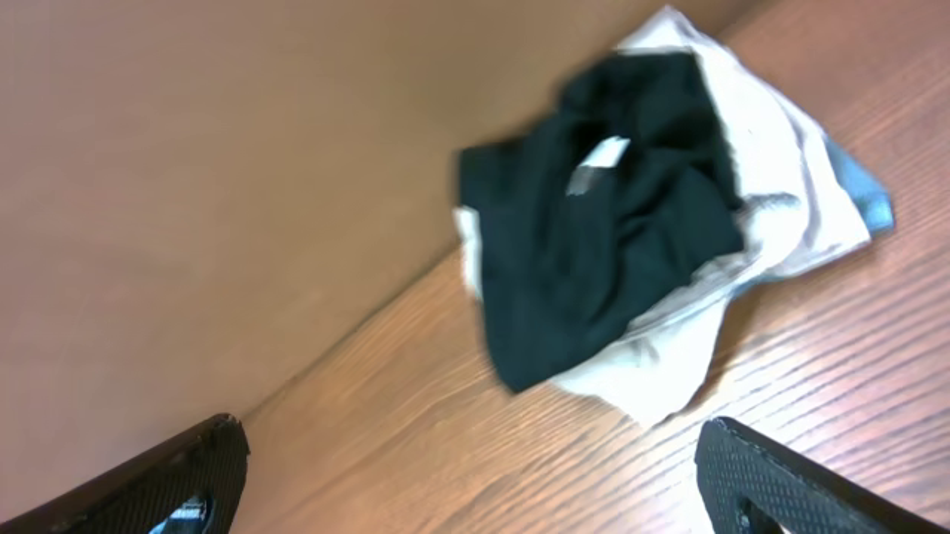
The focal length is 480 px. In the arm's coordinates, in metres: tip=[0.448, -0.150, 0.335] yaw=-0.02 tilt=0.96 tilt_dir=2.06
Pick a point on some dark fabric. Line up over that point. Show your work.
Dark fabric: pixel (588, 254)
Going straight down, the gripper lands at: (734, 451)
Offset right in the image: about -0.040 m
Offset up in the image: about 0.112 m
Image right, in the arm's axes = (cos(yaw), sin(yaw)) = (cos(-0.02), sin(-0.02)) = (1.000, -0.020)
Image up, in the arm's axes = (-sin(yaw), cos(yaw)) = (0.020, 1.000)
Move = offset right * image right + offset up * image up = -0.040 * (1.000, -0.020) + 0.112 * (0.020, 1.000) = (-0.038, 0.113) m
Target = tip + move = (0.448, -0.150) + (-0.038, 0.113) = (0.410, -0.037) m
Distance to move = sqrt((-0.038)^2 + 0.113^2) = 0.119 m
Lined up before the move (within 0.02 m)? 0.119 >= 0.02, so no
